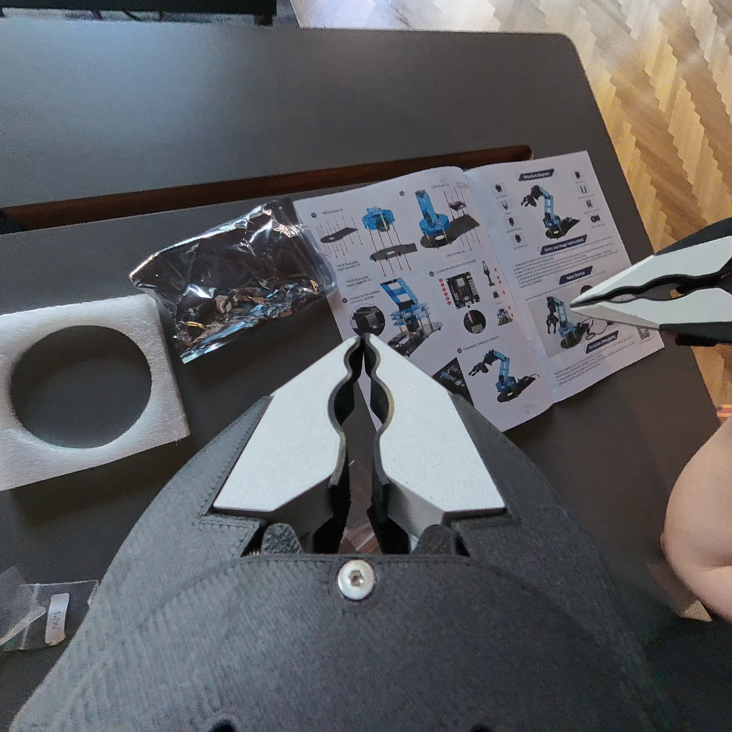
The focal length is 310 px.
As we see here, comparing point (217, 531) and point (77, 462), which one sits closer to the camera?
point (217, 531)

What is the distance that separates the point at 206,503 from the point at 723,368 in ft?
10.444

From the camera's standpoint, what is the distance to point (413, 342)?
1.018 feet

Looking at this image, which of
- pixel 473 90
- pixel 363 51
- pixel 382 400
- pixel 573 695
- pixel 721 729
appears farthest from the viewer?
pixel 473 90

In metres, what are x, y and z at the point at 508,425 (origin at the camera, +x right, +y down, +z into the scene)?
(0.149, 0.062, 0.322)

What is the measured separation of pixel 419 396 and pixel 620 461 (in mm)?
408

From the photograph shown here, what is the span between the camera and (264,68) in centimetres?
30.5

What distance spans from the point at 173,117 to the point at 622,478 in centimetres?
60.2

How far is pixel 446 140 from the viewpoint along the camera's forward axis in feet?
1.173

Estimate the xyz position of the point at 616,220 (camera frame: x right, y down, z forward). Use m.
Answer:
(0.342, -0.199, 0.419)

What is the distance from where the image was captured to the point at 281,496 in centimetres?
6.7

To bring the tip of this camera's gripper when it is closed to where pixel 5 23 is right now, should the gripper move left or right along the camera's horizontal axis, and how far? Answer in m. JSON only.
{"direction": "left", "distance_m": 0.290}

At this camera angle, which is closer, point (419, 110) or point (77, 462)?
point (77, 462)

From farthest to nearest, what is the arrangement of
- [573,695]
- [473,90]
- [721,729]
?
[473,90] → [721,729] → [573,695]

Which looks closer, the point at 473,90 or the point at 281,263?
the point at 281,263

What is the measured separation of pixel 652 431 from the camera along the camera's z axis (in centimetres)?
38.8

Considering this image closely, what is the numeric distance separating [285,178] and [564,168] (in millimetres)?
364

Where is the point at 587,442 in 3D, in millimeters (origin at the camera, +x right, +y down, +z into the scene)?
(258, 89, 357)

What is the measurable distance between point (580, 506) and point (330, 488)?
39.0 centimetres

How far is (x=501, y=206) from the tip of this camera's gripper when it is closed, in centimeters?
31.6

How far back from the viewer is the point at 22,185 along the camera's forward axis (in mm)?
237

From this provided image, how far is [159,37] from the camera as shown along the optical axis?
28.0 cm

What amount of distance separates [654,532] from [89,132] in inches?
27.68

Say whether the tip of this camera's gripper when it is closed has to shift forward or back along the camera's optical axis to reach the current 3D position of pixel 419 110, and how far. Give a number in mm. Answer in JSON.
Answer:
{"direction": "forward", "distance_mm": 199}

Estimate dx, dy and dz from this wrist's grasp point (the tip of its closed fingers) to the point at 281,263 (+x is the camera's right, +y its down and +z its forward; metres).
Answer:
(-0.073, -0.075, 0.114)

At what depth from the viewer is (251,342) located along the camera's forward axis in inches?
10.61

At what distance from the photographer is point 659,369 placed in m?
0.406
